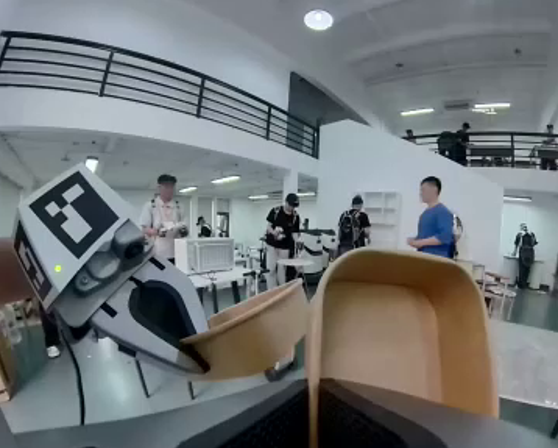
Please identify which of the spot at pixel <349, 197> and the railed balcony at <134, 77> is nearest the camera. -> The railed balcony at <134, 77> is nearer the lens.
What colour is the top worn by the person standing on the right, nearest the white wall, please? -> Blue
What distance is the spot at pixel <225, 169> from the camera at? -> I'd say 16.7 feet.
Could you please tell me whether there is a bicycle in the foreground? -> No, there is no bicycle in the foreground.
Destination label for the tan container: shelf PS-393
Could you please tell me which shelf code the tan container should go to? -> PS-393
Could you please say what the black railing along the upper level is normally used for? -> Preventing people from falling
